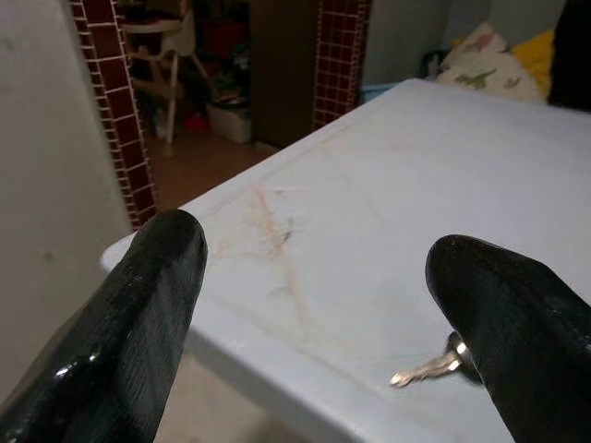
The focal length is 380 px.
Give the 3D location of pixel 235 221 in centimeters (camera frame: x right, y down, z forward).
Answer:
(-6.2, 0.2, 38.0)

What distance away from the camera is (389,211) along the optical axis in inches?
15.94

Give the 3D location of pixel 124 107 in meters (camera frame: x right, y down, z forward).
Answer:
(-0.318, -0.206, 0.691)

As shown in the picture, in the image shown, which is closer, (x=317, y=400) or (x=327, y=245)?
(x=317, y=400)

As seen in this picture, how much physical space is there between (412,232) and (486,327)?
30.4 centimetres

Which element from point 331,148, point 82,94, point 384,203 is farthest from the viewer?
point 82,94

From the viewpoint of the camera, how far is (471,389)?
235 millimetres

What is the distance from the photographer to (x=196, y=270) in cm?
9.4

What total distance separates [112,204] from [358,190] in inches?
22.01

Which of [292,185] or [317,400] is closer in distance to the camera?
[317,400]

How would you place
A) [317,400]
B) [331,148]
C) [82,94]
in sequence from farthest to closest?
[82,94] > [331,148] > [317,400]

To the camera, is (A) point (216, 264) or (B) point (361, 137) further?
(B) point (361, 137)

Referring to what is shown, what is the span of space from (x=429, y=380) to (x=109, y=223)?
0.724 metres

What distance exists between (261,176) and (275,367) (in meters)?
0.262

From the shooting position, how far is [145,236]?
85 millimetres

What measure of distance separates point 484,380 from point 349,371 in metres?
0.173

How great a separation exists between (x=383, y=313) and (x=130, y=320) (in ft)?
0.821

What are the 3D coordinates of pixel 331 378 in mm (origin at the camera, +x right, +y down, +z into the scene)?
(22, 102, 240)

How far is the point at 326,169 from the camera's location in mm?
481

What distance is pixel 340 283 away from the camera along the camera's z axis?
1.020 ft

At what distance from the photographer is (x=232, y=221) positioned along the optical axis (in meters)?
0.380

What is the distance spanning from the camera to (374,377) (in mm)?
241

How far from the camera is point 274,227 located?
1.225 feet
